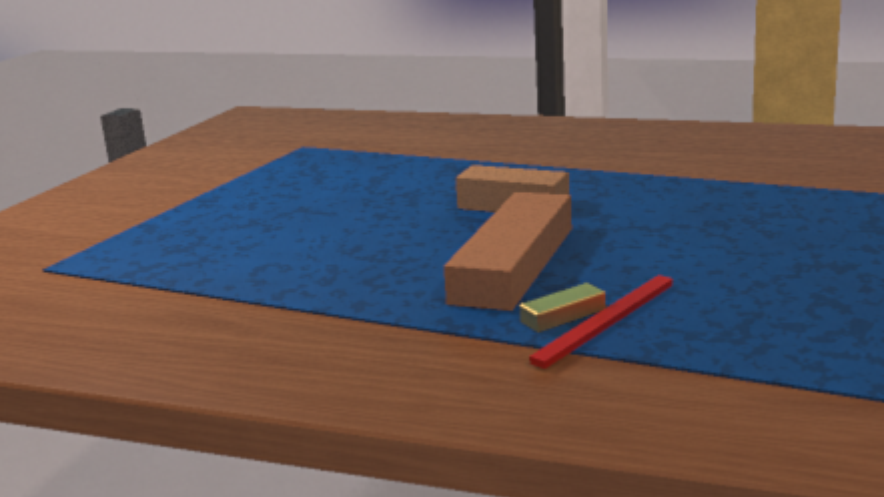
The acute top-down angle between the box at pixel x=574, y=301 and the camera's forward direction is 61°.
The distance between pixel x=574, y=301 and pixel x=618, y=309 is 0.028 m.
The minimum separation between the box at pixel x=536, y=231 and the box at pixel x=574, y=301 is 0.017 m.
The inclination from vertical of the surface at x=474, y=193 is 0°.
